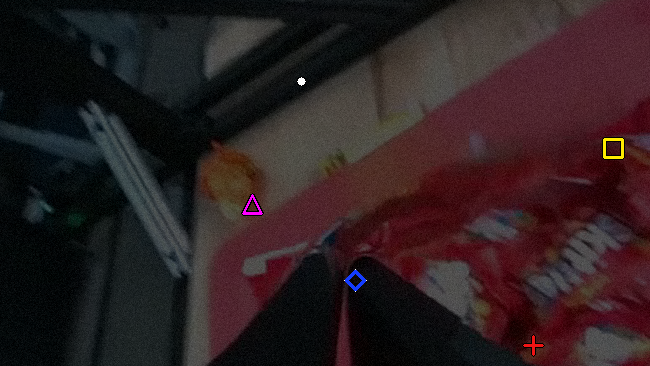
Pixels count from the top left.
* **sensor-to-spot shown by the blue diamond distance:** 4 in.
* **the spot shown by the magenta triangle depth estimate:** 16 in.
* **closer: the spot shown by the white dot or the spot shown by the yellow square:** The spot shown by the yellow square.
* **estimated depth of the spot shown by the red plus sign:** 8 in.
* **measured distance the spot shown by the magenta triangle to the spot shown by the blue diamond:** 13 in.
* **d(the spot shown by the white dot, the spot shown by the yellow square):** 10 in.
